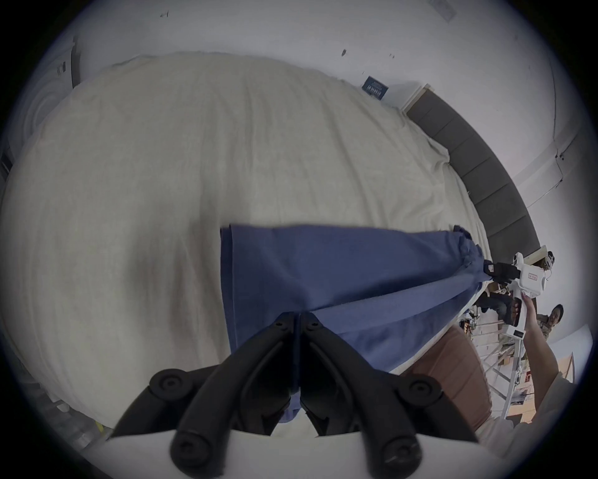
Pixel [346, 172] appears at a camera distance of 0.262 metres.
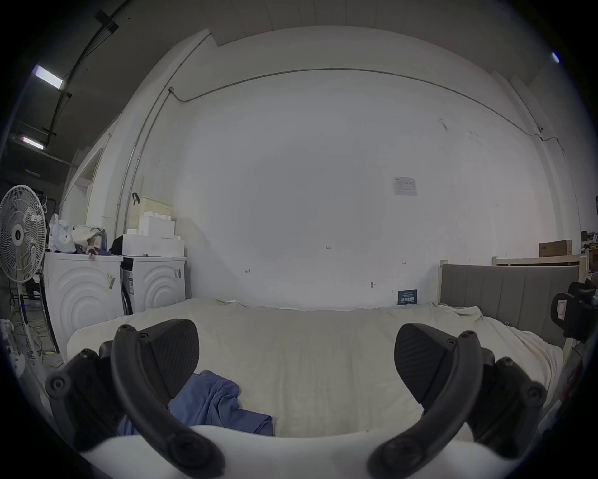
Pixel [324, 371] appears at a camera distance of 0.472 metres.
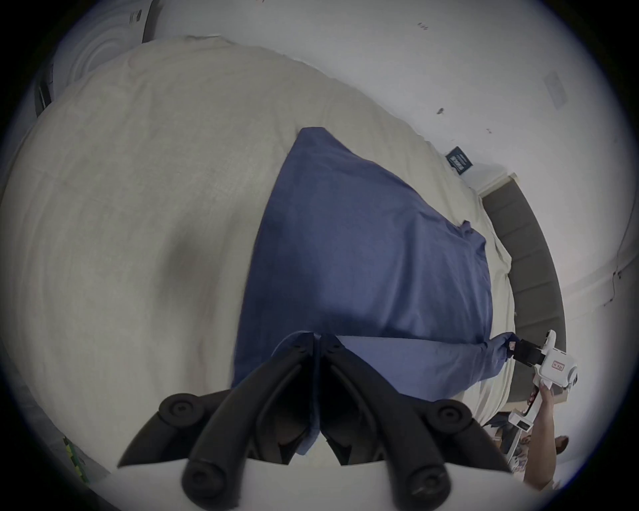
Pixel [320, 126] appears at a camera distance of 0.286 metres.
